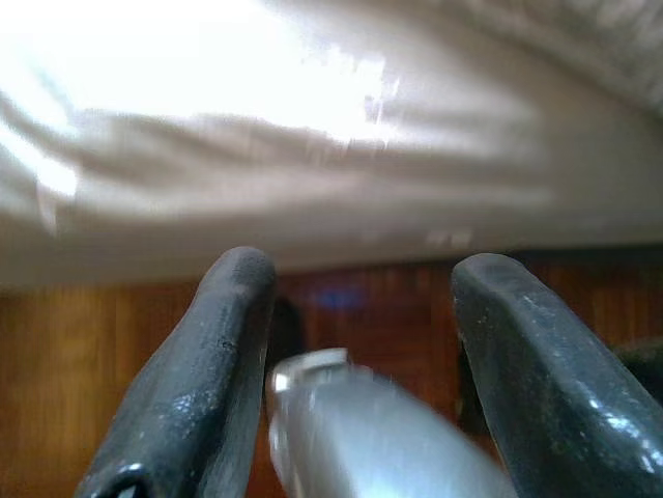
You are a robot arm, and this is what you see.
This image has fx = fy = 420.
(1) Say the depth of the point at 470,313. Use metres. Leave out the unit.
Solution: 0.092
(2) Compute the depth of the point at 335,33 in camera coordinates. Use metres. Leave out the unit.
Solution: 0.217
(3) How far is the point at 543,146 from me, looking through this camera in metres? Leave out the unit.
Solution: 0.232
